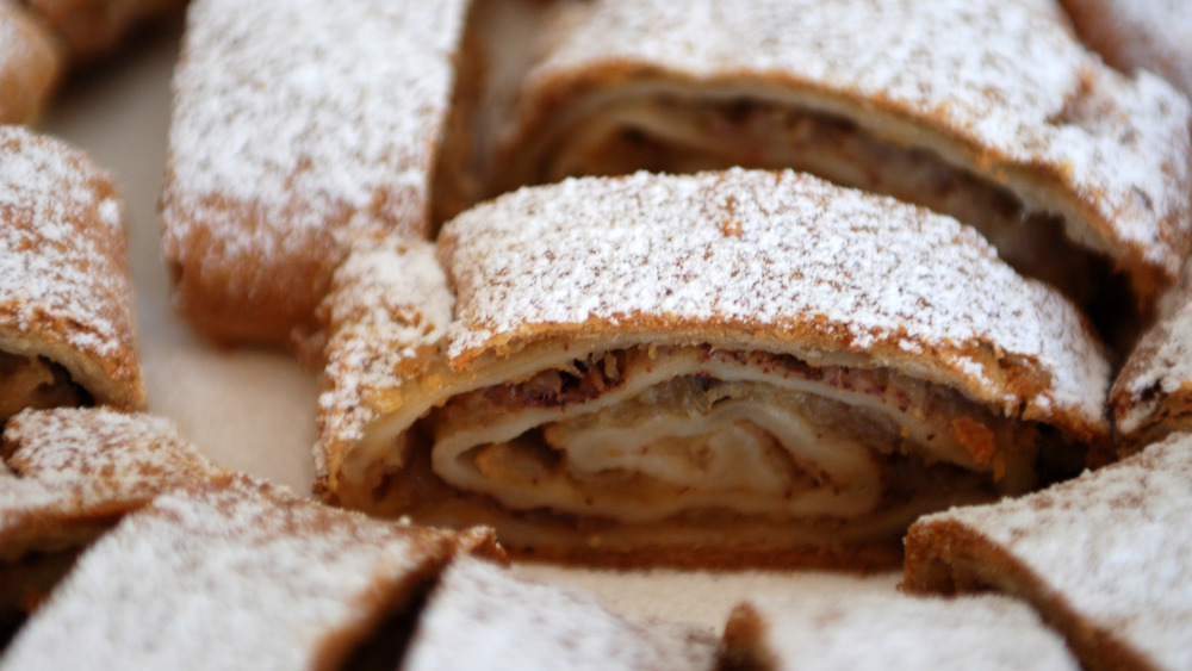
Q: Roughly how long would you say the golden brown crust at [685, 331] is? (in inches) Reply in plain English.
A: The true length of the golden brown crust at [685, 331], not its pixel size, is 3.5in.
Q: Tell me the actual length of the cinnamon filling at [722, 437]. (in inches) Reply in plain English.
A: End to end, the cinnamon filling at [722, 437] spans about 2.9in.
